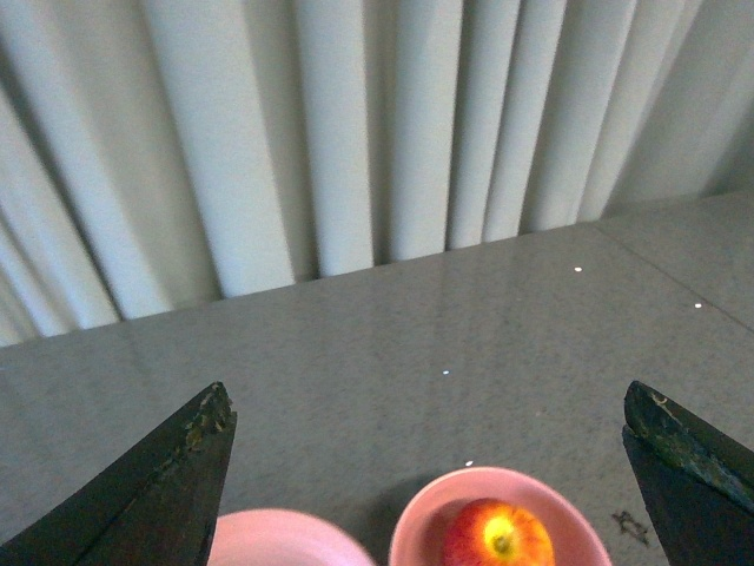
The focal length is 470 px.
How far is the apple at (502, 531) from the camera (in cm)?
29.9
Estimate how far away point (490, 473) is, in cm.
33.4
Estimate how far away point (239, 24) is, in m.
0.415
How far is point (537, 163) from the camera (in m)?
0.693
